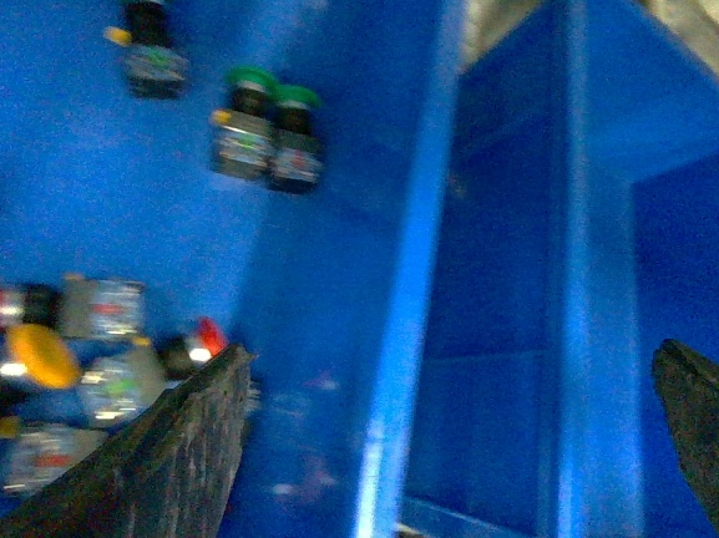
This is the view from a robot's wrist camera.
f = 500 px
[INFO] the red cap at 209,336 axial distance ahead of gripper: 15.9 cm.
[INFO] the yellow cap at 44,358 axial distance ahead of gripper: 10.8 cm.
[INFO] TCP correction for the yellow cap at 44,358: 18.5 cm to the left; 10.2 cm down.
[INFO] the red cap at 209,336 left-right relation to gripper: Left.
